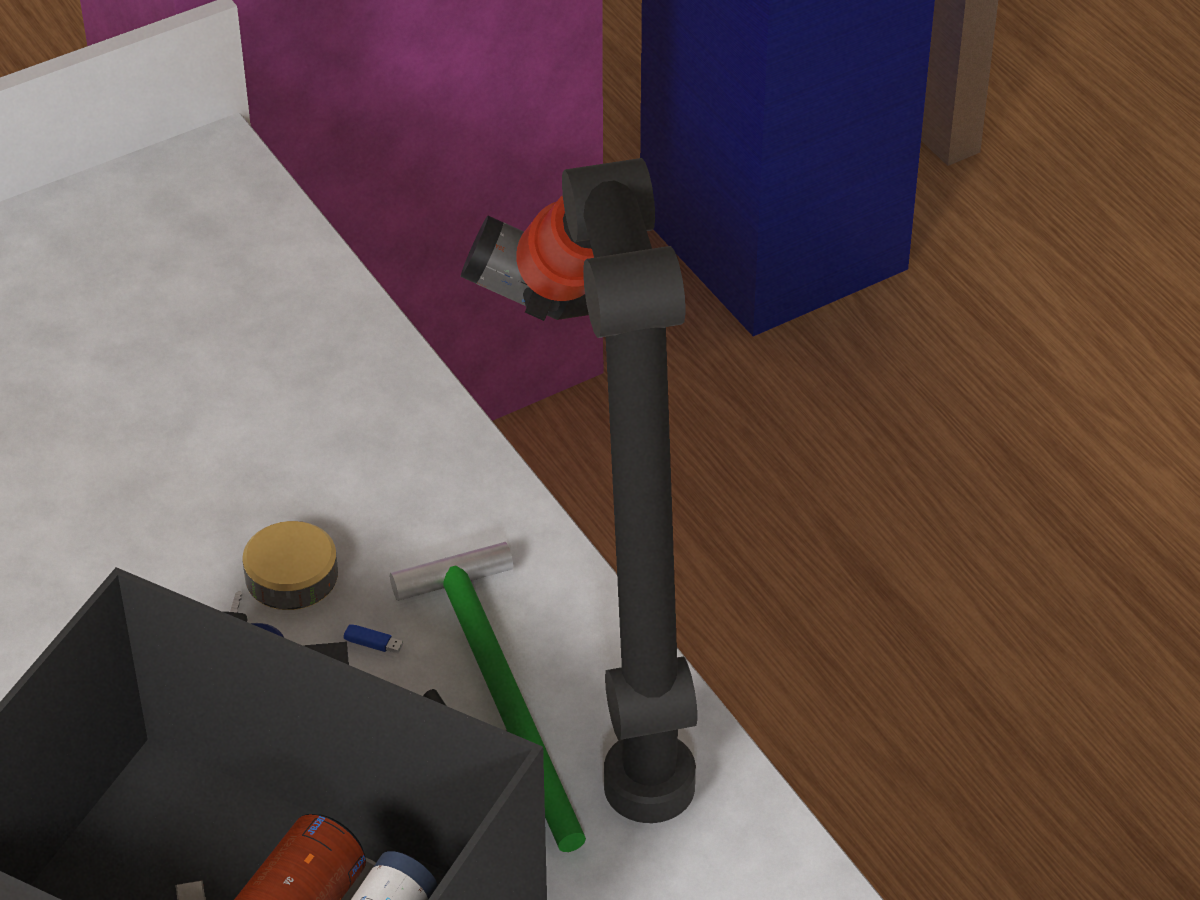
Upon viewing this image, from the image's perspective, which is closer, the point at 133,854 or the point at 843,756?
the point at 133,854

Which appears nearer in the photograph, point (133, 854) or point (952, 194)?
point (133, 854)

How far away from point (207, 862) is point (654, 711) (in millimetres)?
402

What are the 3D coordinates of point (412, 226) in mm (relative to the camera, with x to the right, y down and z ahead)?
(-241, -288, 3807)

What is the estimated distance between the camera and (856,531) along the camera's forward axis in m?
4.00

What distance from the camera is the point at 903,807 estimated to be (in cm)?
367.9

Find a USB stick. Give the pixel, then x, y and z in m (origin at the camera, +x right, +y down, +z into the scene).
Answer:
[372,639], at (-0.204, 0.170, 2.650)

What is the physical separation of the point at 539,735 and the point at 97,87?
3.007 ft

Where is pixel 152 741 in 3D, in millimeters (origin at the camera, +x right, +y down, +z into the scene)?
(-390, 254, 2578)

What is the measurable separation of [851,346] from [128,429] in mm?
1628

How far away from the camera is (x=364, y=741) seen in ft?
7.90

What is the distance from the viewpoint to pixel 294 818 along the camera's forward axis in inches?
99.24

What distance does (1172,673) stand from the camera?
12.557 feet

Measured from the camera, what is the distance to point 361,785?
245.7 cm

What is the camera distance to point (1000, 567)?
3.96 meters

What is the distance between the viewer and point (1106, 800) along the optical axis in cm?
368.6

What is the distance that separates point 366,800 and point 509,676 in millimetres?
199

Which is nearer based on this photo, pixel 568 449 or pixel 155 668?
pixel 155 668
